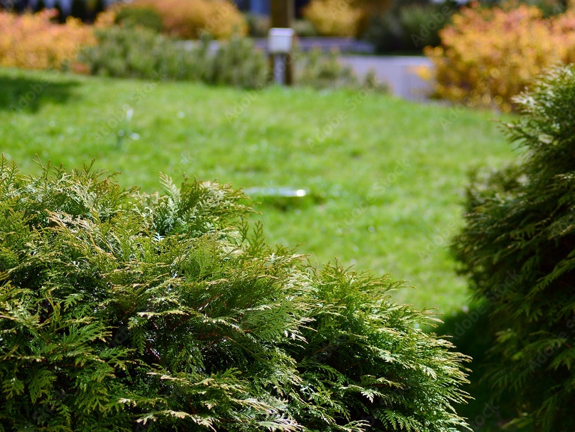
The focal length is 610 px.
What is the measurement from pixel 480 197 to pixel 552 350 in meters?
1.46

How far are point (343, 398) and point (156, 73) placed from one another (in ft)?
35.2

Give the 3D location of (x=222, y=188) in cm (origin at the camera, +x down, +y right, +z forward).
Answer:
(-13, -29, 276)

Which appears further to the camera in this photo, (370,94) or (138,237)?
(370,94)

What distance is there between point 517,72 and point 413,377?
1118 centimetres

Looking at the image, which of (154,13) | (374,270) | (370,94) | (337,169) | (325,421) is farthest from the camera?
(154,13)

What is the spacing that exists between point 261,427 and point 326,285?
26.0 inches

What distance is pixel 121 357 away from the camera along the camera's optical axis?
2.11m

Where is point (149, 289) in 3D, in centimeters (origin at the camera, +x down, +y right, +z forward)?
(25, -47, 208)

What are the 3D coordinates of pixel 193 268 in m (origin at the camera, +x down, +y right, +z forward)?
(0.19, -0.34, 2.21)

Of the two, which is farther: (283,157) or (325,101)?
(325,101)

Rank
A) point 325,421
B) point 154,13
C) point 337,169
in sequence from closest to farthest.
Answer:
point 325,421 < point 337,169 < point 154,13

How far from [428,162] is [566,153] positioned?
5.26 m

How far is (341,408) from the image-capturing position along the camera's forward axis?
215 centimetres

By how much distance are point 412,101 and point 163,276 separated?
11.1 meters

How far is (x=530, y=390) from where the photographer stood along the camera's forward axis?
142 inches

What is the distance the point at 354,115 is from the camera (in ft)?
34.3

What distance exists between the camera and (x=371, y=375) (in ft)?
7.47

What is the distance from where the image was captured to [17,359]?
1931 millimetres

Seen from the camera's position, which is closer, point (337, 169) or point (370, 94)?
point (337, 169)

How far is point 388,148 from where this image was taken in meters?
9.07

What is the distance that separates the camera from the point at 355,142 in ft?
30.1

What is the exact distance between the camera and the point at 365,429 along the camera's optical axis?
225cm
